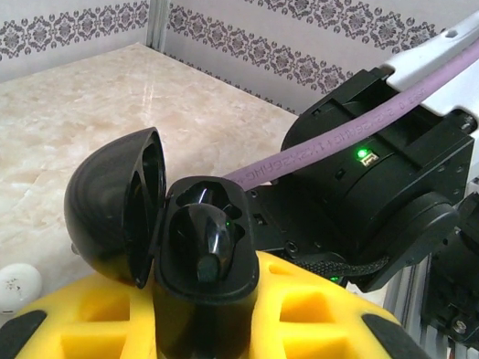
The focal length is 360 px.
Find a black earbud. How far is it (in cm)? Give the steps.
Position in the image: (201, 228)
Edges: (202, 203), (202, 282)
Size in the image = 282 - 203 = 79 px
True size ≈ 1.5 cm
Depth = focal length * true size / size in the image = 360 * 1.5 / 79 = 6.8 cm
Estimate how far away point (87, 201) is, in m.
0.06
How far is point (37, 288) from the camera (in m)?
0.35
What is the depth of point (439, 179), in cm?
15.7
